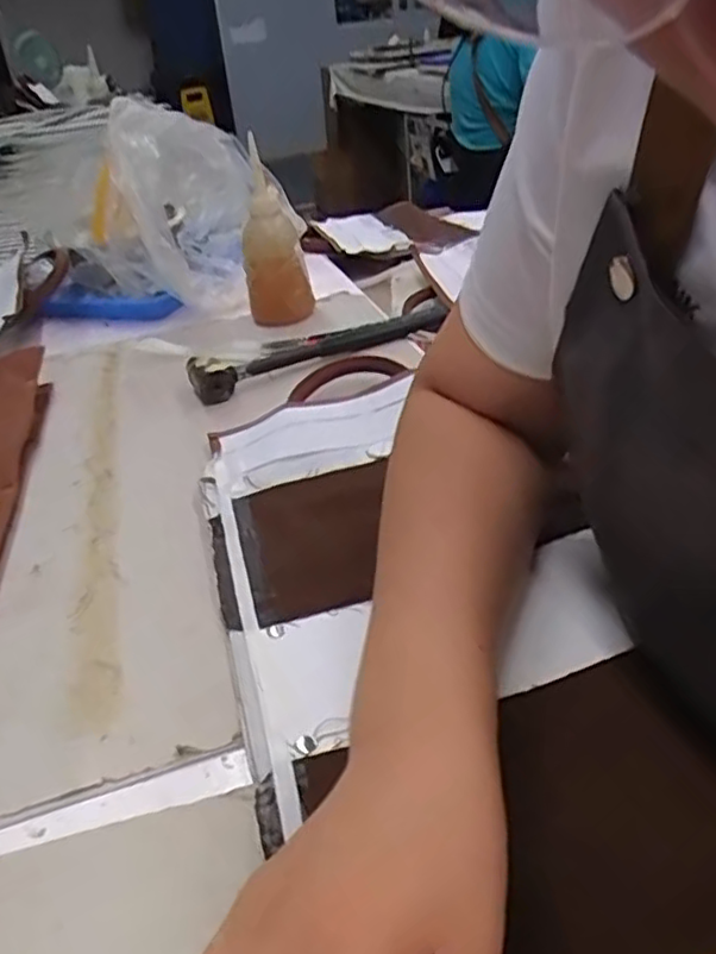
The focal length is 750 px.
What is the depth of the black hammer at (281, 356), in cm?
66.6
